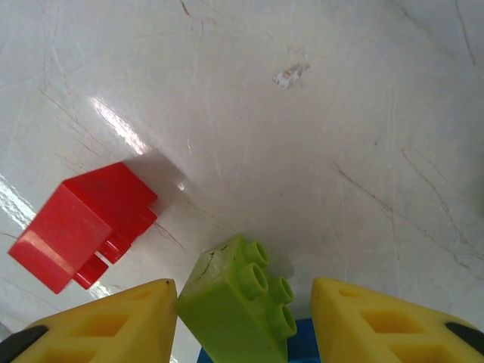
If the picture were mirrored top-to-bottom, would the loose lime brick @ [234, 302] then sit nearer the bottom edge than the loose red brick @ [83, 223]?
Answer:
no
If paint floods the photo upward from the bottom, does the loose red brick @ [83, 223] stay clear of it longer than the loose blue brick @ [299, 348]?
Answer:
yes
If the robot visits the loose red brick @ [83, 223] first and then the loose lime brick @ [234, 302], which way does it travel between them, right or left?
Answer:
right
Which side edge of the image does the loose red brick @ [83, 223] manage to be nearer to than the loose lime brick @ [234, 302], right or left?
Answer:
left
